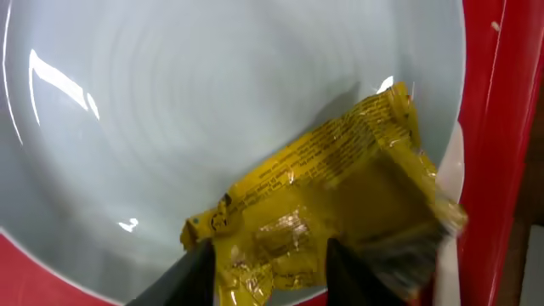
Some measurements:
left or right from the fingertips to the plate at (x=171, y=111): left
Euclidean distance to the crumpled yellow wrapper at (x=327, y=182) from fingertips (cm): 3.3
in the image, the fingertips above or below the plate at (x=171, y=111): below
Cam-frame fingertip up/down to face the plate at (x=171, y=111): up
